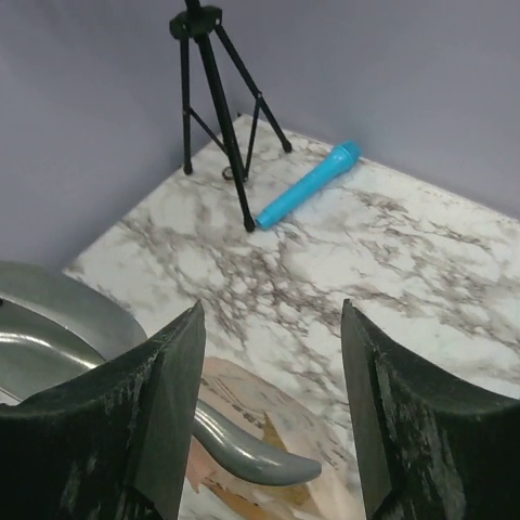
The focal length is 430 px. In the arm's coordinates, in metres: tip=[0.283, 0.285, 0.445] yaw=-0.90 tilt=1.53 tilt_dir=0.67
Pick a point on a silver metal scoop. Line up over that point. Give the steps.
Silver metal scoop: pixel (44, 309)
Where the gripper would land: (321, 477)
Offset right in the image ≈ -0.104 m
Offset up in the image ≈ 0.022 m
Image right, in the arm's axes = (cos(yaw), sin(yaw)) = (cos(-0.90), sin(-0.90)) = (0.622, -0.783)
Image up, in the arm's axes = (-sin(yaw), cos(yaw)) = (0.783, 0.622)
Move = offset right × image right + offset up × image up = -0.104 × (0.622, -0.783) + 0.022 × (0.783, 0.622) = (-0.047, 0.095) m
New position = tip + move = (0.283, 0.285) + (-0.047, 0.095) = (0.236, 0.380) m
Length of the move = √((-0.047)² + 0.095²) = 0.106 m
Lined up to begin with (within 0.02 m)? 0.106 ≥ 0.02, so no
